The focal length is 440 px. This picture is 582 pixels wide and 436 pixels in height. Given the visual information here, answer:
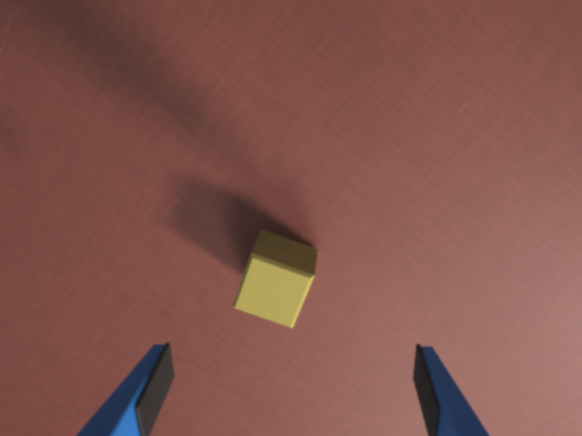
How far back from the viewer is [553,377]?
241 millimetres

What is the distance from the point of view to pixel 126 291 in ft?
0.819

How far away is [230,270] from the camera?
23.8cm

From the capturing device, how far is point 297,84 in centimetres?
20.0

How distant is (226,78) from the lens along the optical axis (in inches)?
7.97

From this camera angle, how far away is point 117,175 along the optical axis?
0.225 metres

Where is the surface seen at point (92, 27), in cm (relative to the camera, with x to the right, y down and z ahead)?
(-8.8, -8.5, 20.1)

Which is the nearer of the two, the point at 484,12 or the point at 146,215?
the point at 484,12

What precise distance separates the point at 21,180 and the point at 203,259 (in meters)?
0.099

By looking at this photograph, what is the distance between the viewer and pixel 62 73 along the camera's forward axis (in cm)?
21.0

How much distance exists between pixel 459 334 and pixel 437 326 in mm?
13

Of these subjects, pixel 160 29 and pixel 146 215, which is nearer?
pixel 160 29

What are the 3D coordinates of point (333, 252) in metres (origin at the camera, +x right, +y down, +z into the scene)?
(0.022, 0.018, 0.228)

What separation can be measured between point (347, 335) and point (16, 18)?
0.222 metres

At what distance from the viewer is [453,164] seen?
8.06 inches

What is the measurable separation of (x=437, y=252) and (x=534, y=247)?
48 mm

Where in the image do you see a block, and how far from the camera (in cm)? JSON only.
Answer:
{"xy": [276, 279], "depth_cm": 20.2}
